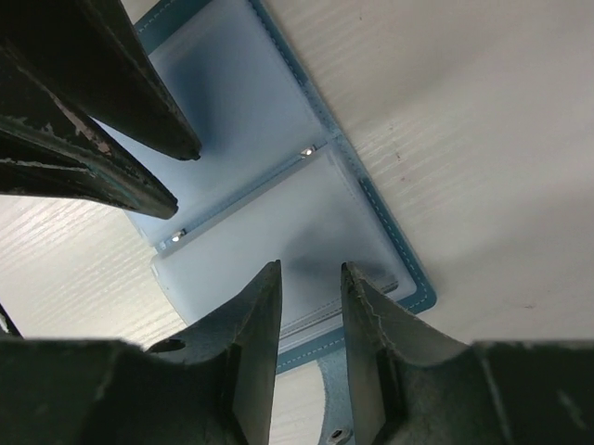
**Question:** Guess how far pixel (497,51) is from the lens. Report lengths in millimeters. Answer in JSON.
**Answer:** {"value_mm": 134}

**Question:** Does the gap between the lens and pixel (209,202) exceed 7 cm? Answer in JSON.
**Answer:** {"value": true}

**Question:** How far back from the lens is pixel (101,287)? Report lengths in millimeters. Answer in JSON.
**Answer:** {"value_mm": 212}

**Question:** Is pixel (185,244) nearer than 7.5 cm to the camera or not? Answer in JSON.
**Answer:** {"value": false}

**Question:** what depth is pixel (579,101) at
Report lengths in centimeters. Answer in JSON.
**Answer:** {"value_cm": 13.0}

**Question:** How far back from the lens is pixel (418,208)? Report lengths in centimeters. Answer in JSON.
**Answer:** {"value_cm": 15.4}

